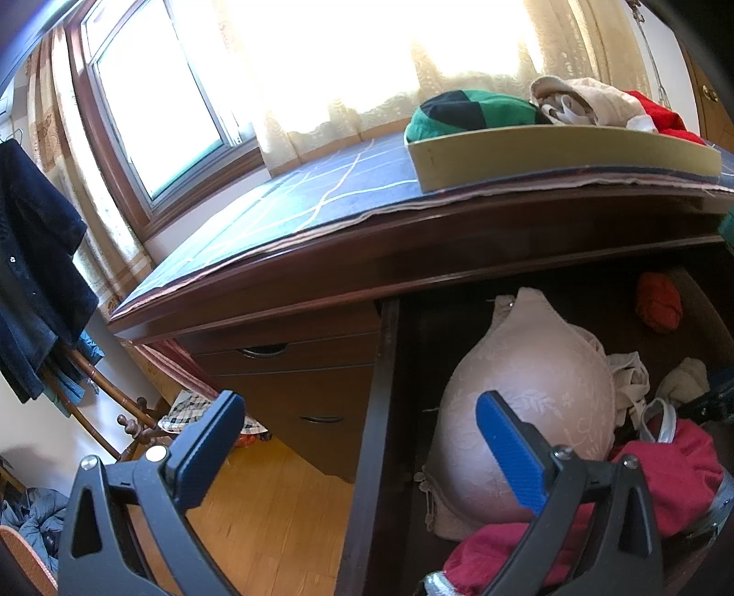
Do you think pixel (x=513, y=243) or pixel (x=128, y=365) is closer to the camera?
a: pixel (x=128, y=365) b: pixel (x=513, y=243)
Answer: b
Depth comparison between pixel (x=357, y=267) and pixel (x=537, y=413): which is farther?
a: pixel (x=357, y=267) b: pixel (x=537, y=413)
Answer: a
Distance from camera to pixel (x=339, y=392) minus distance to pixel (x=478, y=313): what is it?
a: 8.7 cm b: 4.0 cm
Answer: a
